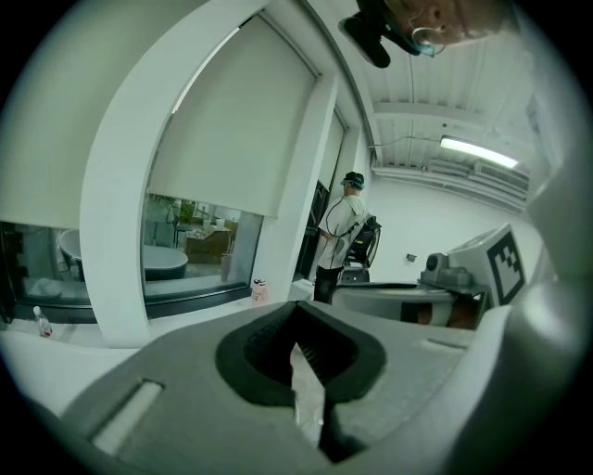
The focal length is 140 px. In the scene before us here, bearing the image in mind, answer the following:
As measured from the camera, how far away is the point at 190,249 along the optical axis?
2.597 feet

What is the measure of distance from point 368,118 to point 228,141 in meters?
1.92

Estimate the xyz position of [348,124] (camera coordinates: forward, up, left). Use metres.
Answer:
(1.528, 1.529, -0.741)

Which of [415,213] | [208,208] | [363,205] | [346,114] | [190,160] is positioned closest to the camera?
[190,160]

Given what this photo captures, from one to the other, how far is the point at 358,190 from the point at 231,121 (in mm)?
1052

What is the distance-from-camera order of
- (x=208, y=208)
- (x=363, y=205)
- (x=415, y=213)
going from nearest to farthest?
(x=208, y=208), (x=363, y=205), (x=415, y=213)

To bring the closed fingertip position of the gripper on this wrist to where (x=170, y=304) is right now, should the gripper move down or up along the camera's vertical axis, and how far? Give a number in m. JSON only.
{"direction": "down", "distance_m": 0.378}

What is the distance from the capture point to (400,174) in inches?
81.71

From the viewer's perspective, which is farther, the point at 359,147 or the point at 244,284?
the point at 359,147

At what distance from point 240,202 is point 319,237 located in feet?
3.70

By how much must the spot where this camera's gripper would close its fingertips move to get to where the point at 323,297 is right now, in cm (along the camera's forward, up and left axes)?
(97.2, -43.7, -23.5)

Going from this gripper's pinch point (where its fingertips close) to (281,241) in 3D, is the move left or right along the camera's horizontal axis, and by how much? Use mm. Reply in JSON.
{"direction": "left", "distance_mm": 95}

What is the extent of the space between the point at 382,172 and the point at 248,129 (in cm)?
259.8

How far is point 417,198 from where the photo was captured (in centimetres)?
213.7

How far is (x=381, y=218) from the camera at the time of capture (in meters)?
2.46

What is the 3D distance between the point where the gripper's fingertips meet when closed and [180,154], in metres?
0.72

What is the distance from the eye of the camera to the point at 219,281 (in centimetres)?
101.5

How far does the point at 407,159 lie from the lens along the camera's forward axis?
81.06 inches

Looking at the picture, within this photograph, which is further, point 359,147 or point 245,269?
point 359,147

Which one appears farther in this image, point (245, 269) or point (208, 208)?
point (245, 269)

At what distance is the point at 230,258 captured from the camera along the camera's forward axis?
105.0 centimetres

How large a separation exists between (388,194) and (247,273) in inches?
111.31

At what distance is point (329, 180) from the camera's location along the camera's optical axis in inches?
61.38

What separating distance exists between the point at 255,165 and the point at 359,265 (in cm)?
99.0

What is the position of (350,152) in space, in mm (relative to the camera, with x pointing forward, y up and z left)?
(1532, 1066, -709)

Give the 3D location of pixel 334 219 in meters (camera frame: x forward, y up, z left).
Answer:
(1.010, 0.134, -0.302)

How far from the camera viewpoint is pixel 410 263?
2163 millimetres
